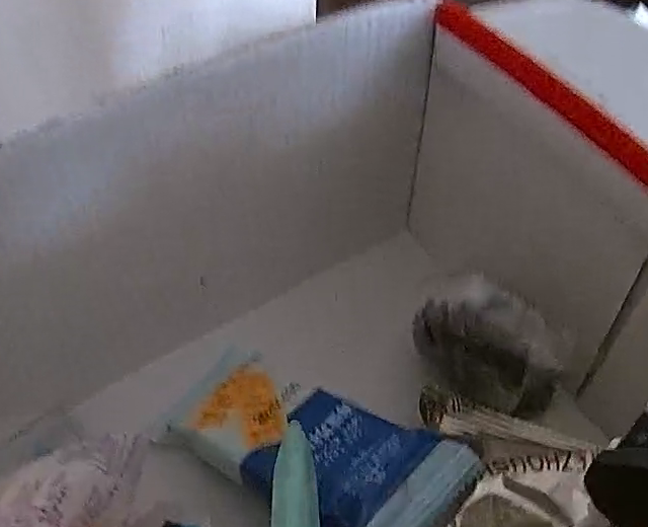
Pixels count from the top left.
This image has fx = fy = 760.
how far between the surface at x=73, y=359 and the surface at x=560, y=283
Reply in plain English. I'd say 6.3 in.
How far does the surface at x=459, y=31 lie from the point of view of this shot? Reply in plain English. 9.1 in.
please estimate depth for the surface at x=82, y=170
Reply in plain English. The surface at x=82, y=170 sits about 7.7 in away.
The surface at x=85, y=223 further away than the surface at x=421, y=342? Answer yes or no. No.
